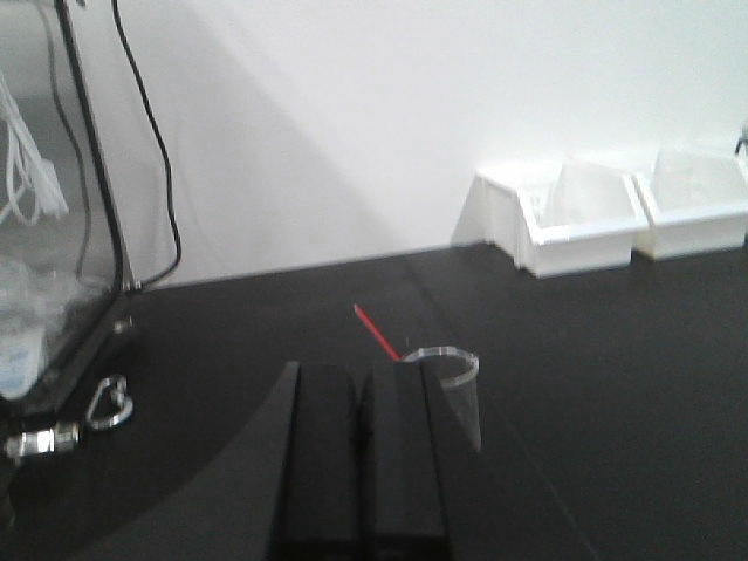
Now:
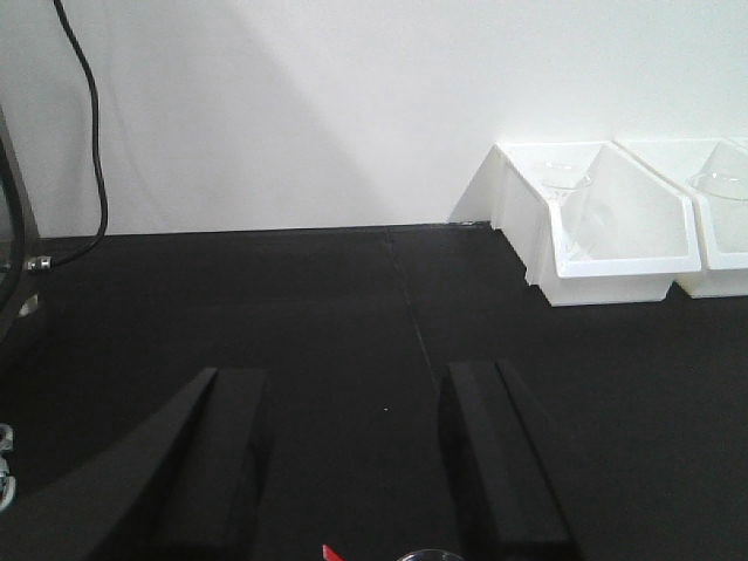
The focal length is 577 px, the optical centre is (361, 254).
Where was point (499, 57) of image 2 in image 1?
[466, 106]
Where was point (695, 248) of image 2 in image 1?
[641, 210]
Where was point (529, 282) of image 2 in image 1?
[518, 267]
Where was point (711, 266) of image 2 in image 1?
[656, 222]
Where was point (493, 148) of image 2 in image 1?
[476, 175]
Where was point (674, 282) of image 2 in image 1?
[635, 250]
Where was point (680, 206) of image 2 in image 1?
[623, 182]
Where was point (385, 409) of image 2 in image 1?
[407, 340]
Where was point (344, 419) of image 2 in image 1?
[375, 348]
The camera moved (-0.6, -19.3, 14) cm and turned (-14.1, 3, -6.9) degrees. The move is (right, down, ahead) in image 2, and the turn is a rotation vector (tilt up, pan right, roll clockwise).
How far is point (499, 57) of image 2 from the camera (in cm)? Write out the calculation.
Same point in image 1: (466, 106)
Lens distortion: small
Corrected for the turn = (466, 106) rotated by (14.1, -3, 6.9) degrees = (471, -43)
Parallax in y = -43 - 57 = -100 px
Pixels from centre = -43 - 254 = -297 px
Depth = (focal length * move down - pixels from centre * move ahead) / parallax = (577 * (-19.3) - (-297) * 14) / (-100) = (-11136.1 - (-4158)) / (-100) = -6978.1 / (-100) = 69.8 cm
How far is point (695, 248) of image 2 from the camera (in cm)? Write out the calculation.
Same point in image 1: (641, 210)
Lens distortion: small
Corrected for the turn = (641, 210) rotated by (14.1, -3, 6.9) degrees = (627, 98)
Parallax in y = 98 - 248 = -150 px
Pixels from centre = 98 - 254 = -156 px
Depth = (focal length * move down - pixels from centre * move ahead) / parallax = (577 * (-19.3) - (-156) * 14) / (-150) = (-11136.1 - (-2184)) / (-150) = -8952.1 / (-150) = 59.7 cm
